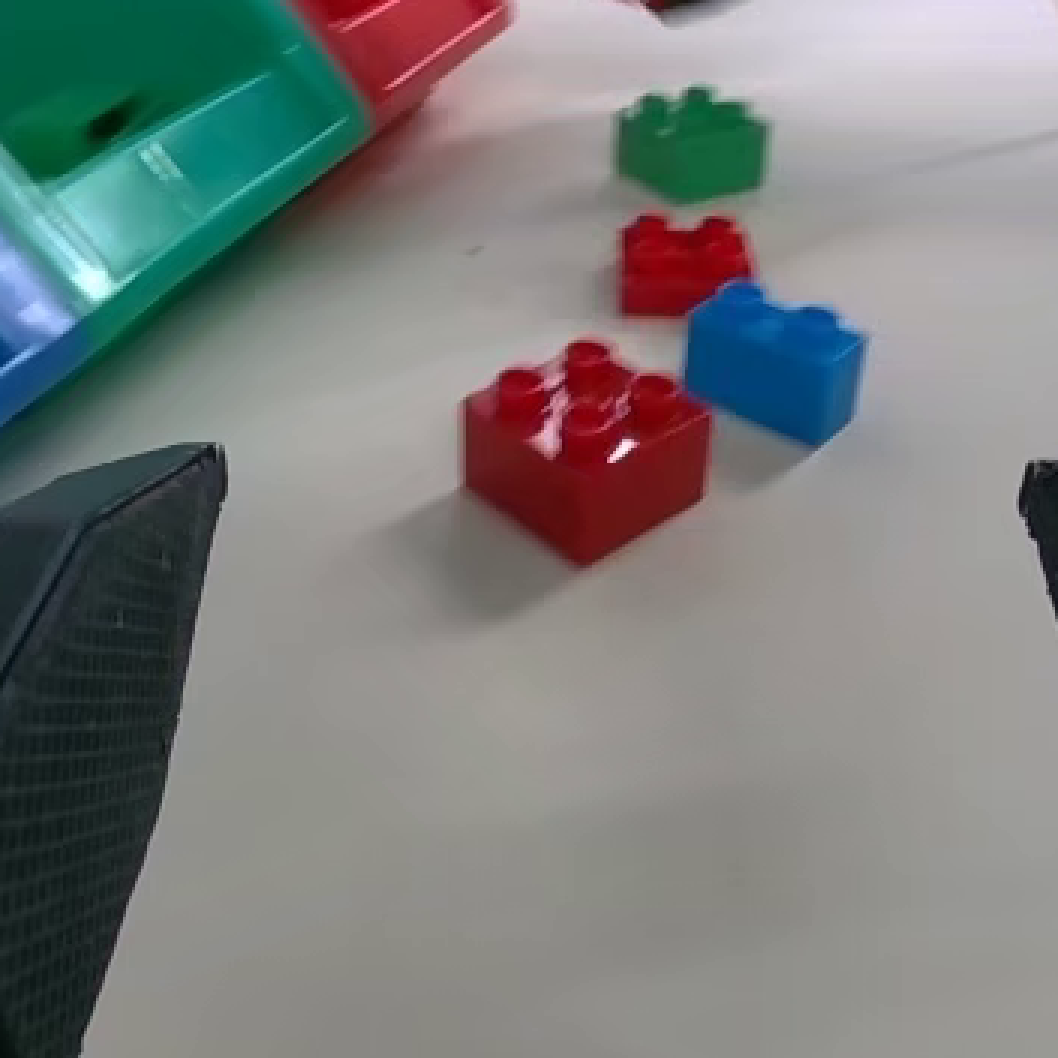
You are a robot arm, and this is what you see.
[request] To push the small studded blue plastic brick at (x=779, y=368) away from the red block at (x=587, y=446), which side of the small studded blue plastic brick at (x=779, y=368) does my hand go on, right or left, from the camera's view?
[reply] left
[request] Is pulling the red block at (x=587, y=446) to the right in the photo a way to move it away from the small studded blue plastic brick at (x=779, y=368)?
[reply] no
